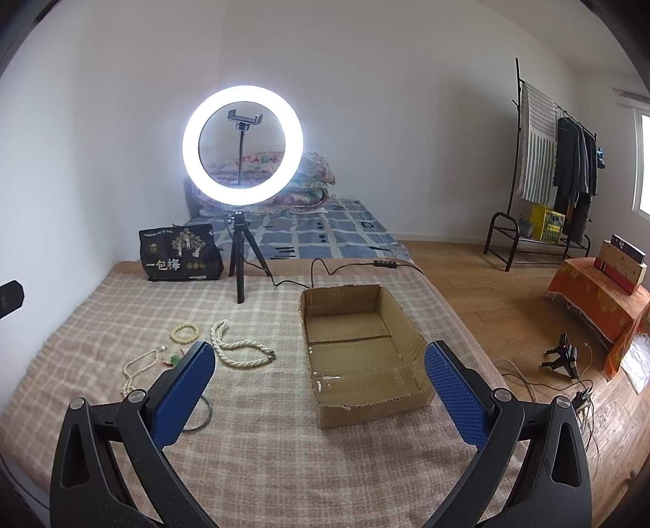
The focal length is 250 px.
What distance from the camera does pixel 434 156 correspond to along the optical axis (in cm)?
157.2

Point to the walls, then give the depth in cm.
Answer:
(406, 122), 146.1 cm

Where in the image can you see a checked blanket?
(264, 447)

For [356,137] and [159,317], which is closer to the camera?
[159,317]

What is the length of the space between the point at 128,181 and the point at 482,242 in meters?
2.468

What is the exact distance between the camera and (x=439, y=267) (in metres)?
1.484

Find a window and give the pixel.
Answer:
(644,163)

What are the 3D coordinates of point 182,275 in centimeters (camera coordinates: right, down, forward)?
(-36.3, 1.3, 59.2)

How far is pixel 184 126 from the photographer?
0.995 meters

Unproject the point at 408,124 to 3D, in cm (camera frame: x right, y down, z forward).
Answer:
(62.3, -102.5, 146.9)

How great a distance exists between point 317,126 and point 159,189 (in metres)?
1.090

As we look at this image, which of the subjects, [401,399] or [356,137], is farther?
[356,137]

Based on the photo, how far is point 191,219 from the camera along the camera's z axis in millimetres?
1198

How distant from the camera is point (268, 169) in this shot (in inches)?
44.27

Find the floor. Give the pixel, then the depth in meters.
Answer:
[488, 293], 1.194 meters

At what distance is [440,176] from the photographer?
1646 mm

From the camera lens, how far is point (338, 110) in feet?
4.678

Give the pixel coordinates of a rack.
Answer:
[518, 135]

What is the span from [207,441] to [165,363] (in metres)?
0.171

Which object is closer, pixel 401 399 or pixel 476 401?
pixel 476 401

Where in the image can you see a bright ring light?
(243, 145)

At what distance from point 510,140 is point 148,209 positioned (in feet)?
8.392

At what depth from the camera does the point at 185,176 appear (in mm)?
1106
